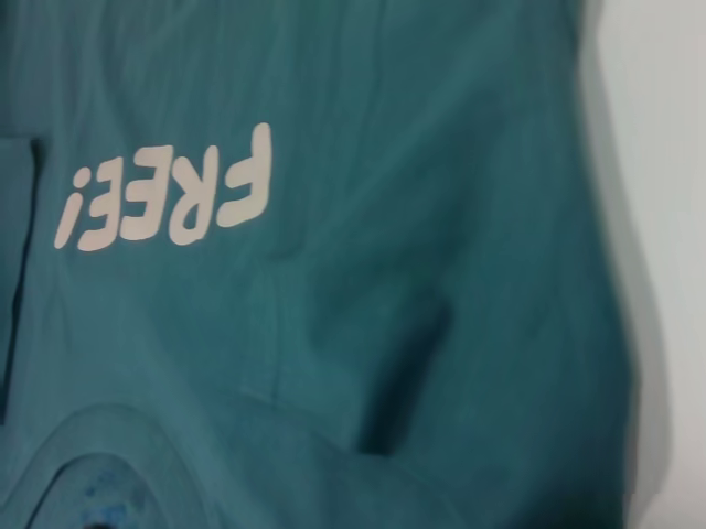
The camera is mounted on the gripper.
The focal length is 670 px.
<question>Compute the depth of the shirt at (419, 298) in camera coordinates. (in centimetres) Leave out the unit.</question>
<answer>23.3</answer>
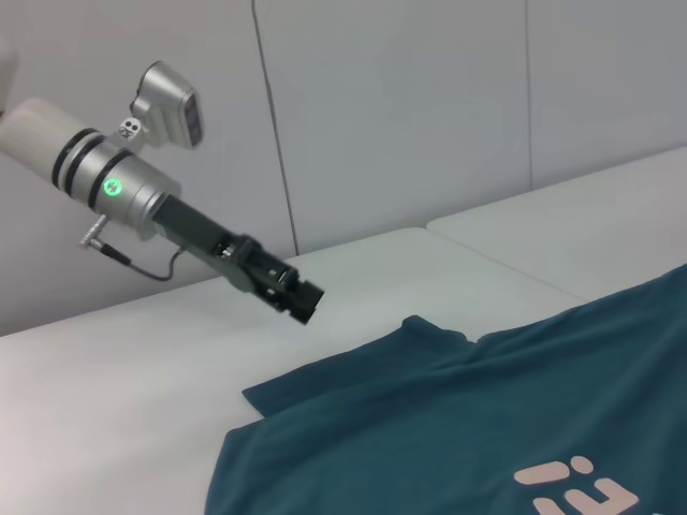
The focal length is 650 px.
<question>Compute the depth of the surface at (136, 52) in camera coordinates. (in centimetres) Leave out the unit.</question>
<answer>77.0</answer>
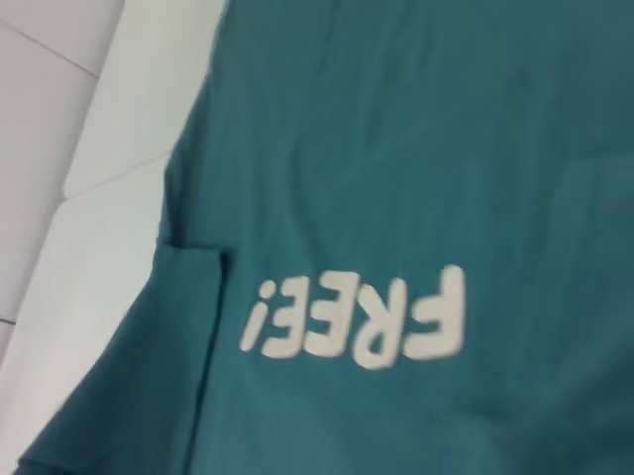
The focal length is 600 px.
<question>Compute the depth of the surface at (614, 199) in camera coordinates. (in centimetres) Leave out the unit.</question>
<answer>25.8</answer>
